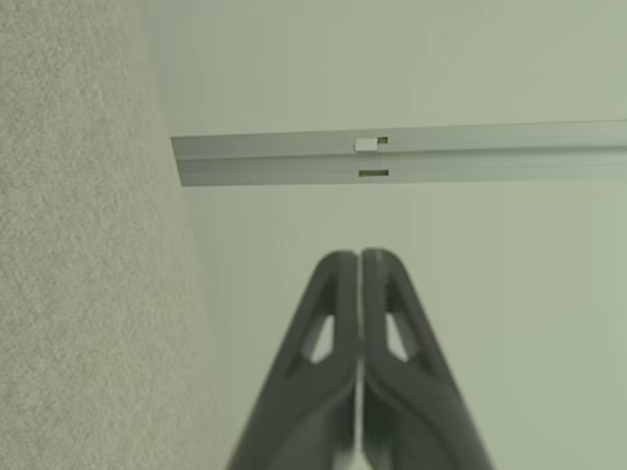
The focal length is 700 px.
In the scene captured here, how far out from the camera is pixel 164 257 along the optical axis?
40.6cm

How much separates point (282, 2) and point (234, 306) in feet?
1.304

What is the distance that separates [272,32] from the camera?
68.9 centimetres

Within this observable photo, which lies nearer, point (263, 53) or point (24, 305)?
point (24, 305)

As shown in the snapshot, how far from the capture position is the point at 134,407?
1.161 ft

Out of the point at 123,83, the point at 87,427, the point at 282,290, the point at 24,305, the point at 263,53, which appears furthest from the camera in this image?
the point at 282,290

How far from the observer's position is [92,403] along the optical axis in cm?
30.7

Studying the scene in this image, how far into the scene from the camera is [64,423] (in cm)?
28.3

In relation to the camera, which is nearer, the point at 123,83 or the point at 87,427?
the point at 87,427

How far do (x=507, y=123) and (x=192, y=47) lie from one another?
328 millimetres

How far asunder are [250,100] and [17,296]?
513 mm

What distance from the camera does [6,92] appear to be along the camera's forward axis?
25.0 centimetres

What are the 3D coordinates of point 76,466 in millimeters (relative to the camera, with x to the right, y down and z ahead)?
(-98, 96, 292)

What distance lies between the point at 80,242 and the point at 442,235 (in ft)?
1.797

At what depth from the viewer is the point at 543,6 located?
638 mm

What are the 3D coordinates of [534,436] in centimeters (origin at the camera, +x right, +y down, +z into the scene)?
(29.6, 27.0, 92.2)

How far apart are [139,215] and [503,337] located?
59.6cm

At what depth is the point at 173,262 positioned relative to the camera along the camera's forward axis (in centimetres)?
42.0

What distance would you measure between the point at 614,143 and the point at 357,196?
0.275m

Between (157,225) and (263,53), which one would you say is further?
(263,53)

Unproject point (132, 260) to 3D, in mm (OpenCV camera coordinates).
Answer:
(-91, 13, 358)

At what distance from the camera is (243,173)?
0.790m

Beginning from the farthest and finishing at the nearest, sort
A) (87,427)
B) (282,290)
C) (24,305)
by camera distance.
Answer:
(282,290) > (87,427) > (24,305)
